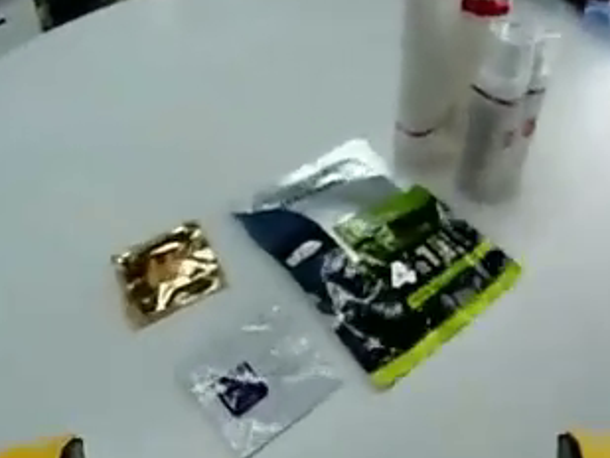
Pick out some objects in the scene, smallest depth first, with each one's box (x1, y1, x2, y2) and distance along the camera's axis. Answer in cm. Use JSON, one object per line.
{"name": "black green packet", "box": [237, 140, 521, 387], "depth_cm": 23.6}
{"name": "white squeeze tube", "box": [456, 22, 535, 201], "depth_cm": 24.5}
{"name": "gold foil packet", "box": [113, 221, 225, 328], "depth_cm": 24.6}

